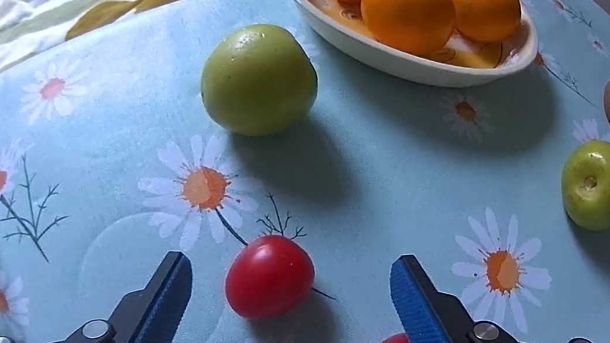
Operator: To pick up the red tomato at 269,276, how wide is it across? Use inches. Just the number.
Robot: 1.4
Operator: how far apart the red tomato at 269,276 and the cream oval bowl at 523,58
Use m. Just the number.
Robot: 0.203
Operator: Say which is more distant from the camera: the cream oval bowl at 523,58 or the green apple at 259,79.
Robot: cream oval bowl
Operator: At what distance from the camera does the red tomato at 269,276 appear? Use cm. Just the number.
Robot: 12.7
